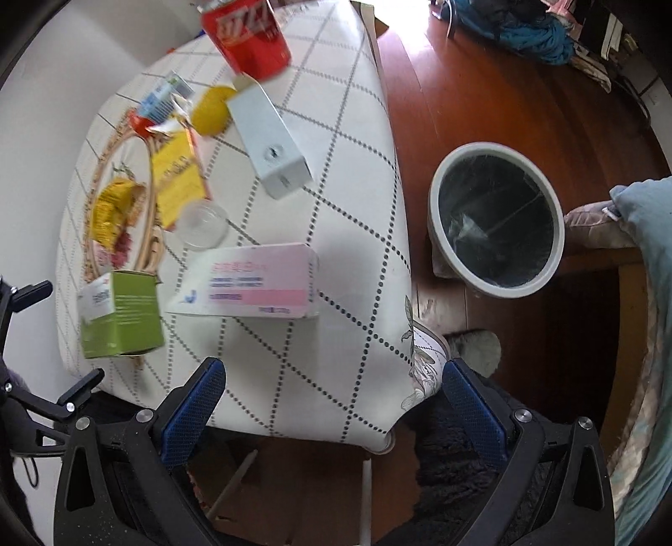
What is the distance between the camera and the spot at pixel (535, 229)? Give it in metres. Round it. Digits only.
0.35
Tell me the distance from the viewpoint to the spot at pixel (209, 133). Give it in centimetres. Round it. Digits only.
20
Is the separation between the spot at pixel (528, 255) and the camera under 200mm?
no
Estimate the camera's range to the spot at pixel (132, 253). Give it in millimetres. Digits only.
210
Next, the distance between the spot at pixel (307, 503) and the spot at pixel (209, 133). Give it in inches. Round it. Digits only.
37
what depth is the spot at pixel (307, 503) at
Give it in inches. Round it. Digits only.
24
